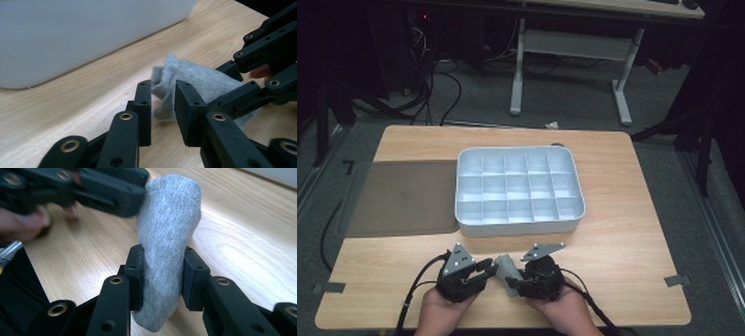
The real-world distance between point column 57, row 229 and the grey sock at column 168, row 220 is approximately 14 cm.
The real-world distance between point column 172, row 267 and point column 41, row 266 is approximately 14 cm.
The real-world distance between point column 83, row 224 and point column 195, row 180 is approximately 12 cm.
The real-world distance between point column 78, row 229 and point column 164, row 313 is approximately 13 cm.
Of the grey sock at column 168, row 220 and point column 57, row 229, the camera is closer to the grey sock at column 168, row 220.
